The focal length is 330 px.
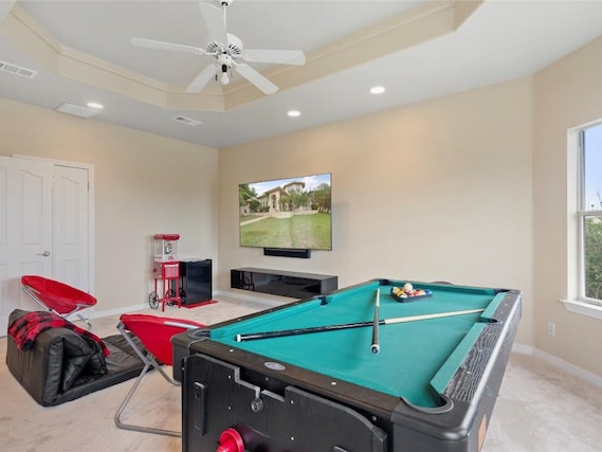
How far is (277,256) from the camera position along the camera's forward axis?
509cm

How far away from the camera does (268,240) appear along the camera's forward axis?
5120 mm

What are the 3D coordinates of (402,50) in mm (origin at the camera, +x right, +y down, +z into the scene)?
(857, -1477, 2714)

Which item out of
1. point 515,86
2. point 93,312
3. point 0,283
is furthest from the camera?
point 93,312

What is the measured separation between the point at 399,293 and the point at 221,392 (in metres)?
1.45

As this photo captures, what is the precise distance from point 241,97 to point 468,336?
11.9 feet

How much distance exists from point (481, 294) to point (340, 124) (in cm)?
298

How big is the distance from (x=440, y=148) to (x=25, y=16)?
4041 mm

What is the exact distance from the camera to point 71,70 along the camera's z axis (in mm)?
3363

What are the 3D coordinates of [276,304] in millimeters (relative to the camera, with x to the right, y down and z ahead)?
(-374, 1226, 5112)

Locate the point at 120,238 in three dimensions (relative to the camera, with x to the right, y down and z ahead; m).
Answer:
(-2.64, 0.19, 4.85)

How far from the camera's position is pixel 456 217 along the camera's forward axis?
3.50 m

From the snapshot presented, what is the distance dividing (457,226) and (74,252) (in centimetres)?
475

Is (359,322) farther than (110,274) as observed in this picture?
No

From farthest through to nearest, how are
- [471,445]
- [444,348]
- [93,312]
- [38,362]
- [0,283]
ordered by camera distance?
[93,312] > [0,283] > [38,362] > [444,348] > [471,445]

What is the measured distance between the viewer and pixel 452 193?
3.53m

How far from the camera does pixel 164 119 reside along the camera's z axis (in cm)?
451

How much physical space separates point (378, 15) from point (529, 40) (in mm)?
1217

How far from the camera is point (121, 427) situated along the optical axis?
2.05m

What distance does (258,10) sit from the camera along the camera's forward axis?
267 cm

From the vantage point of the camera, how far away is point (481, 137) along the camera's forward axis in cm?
333

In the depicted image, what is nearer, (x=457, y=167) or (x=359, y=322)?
(x=359, y=322)

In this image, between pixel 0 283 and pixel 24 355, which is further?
pixel 0 283
